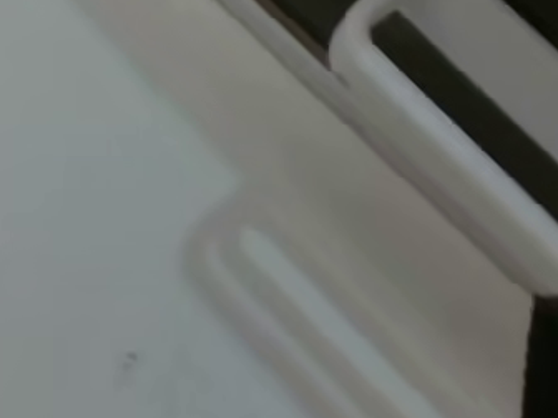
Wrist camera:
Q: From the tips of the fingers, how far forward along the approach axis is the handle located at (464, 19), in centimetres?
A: 10.1 cm
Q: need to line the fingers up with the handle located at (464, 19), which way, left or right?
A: right
